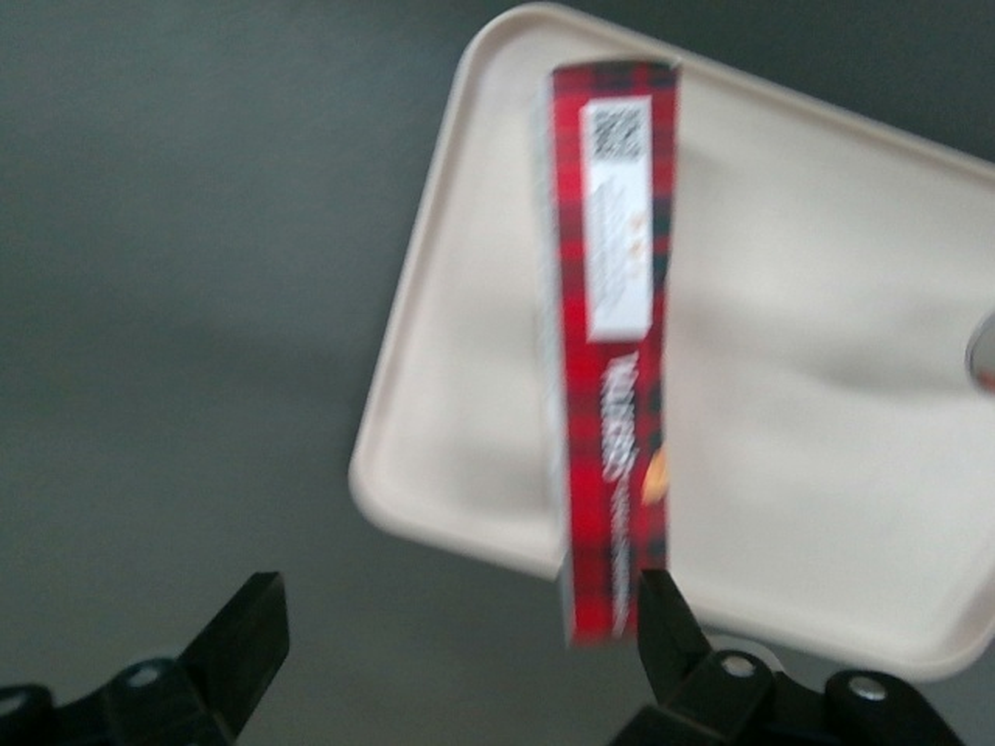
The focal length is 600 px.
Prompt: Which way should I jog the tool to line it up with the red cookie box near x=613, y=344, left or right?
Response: Right, judging by the image.

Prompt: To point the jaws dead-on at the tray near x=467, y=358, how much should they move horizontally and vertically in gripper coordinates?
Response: Move the gripper 0.5 cm left and 3.8 cm up.

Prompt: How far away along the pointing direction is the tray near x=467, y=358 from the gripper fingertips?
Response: 16.2 cm or so.

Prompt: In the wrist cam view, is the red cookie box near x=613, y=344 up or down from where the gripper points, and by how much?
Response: Approximately 5.5 cm up.

